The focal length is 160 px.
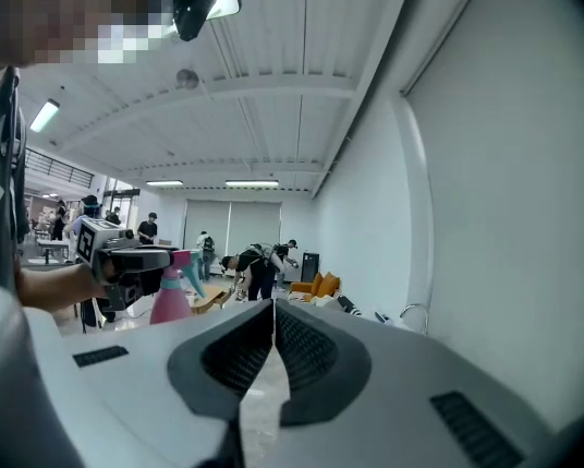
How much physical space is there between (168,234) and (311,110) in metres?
5.038

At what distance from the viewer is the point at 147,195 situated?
4.218 meters

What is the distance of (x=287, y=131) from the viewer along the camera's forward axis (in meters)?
2.105

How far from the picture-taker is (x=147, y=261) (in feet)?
0.615

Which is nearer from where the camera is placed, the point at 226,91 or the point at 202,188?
the point at 226,91

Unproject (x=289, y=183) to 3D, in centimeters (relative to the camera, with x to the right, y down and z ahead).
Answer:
(-5.9, -128.8, 411.1)

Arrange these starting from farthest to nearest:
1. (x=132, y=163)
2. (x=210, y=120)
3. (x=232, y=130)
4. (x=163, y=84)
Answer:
(x=132, y=163) → (x=232, y=130) → (x=210, y=120) → (x=163, y=84)

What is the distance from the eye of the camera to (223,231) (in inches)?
171.75

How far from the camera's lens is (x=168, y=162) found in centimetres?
282.8

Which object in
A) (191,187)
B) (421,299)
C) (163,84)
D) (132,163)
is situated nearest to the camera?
(421,299)

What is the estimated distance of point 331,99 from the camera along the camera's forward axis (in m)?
1.475

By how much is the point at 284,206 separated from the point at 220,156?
2.130 m

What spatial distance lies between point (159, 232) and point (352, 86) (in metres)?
5.825

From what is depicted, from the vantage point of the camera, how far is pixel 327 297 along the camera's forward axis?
217.4 centimetres

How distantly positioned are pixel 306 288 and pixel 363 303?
57.78 inches

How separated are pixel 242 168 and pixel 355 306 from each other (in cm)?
300.5

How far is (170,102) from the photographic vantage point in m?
1.140

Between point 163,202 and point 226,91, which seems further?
point 163,202

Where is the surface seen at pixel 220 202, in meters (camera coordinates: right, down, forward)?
(-2.021, -0.881, 4.343)

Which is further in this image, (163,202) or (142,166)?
(163,202)

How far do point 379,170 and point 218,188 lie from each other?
4.201 meters

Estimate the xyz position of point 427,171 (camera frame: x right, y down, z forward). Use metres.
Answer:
(0.951, -0.406, 0.931)

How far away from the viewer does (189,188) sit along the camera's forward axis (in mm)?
4231
